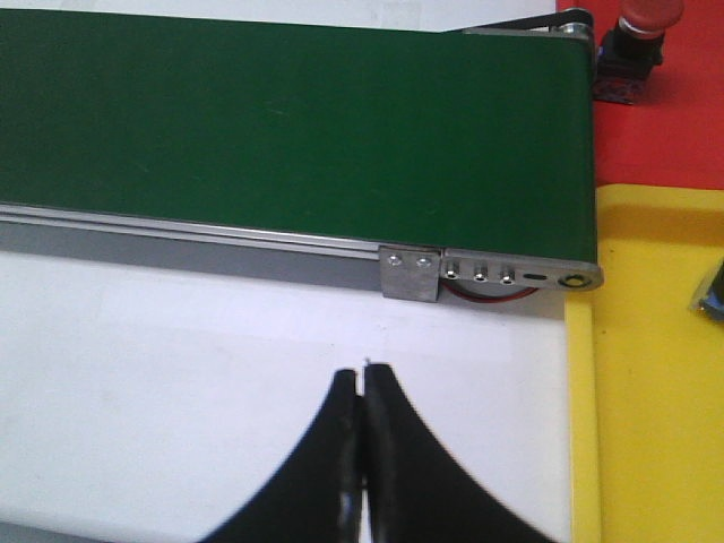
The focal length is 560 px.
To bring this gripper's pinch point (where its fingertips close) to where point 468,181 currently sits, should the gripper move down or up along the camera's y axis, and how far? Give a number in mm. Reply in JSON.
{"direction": "up", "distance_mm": 74}

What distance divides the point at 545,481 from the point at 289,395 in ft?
0.491

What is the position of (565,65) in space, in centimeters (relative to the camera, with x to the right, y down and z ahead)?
(12.3, -11.5, 33.3)

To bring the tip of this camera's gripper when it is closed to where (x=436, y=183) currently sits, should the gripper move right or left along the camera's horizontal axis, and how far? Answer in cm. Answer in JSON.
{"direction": "right", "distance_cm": 4.0}

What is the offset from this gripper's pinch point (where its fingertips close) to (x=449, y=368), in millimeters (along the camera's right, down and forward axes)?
(51, 33, 215)

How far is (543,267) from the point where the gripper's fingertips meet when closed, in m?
0.192

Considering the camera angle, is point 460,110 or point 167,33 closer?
point 460,110

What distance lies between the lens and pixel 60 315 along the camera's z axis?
1.198ft

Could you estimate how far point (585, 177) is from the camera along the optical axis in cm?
30.2

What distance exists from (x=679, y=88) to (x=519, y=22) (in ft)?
0.460

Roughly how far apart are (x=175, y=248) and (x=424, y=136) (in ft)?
0.604

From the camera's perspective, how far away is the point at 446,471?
0.075m

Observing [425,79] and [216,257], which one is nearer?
[425,79]

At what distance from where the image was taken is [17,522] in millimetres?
311

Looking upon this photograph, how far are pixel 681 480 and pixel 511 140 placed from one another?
202 mm

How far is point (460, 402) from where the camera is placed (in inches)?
12.71

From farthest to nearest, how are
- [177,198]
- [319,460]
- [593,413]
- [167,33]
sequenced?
[167,33] > [177,198] > [593,413] > [319,460]

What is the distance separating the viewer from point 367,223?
0.298 meters

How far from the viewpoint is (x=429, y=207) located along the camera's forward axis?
30.0 cm

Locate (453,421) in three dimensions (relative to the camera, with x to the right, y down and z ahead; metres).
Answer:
(0.054, 0.093, 0.318)

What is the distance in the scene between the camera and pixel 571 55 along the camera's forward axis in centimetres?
33.6

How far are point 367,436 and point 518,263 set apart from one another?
8.34 inches

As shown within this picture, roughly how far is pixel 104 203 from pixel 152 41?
12.0 centimetres

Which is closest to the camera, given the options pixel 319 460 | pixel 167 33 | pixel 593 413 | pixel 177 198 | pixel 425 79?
pixel 319 460

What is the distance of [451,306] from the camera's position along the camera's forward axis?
13.73 inches

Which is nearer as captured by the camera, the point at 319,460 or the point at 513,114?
the point at 319,460

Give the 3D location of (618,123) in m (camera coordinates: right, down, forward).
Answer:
(0.184, -0.095, 0.398)
